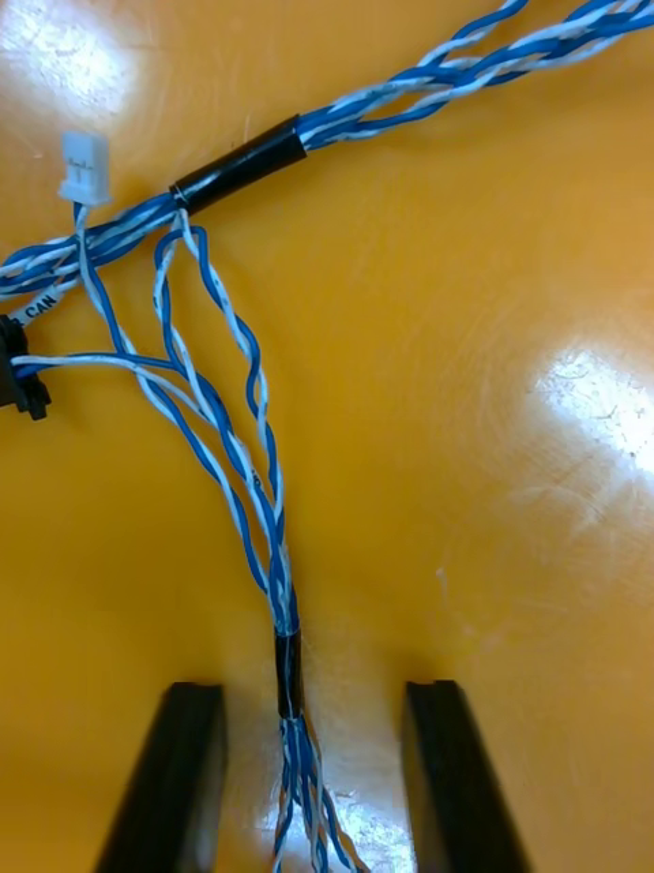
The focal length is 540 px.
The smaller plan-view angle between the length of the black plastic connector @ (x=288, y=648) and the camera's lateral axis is 87 degrees.
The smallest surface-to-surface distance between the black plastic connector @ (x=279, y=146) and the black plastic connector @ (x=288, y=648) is 7.0 cm.
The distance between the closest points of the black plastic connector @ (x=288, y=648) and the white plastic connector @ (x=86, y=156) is 7.3 cm.
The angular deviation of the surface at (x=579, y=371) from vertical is 90 degrees.
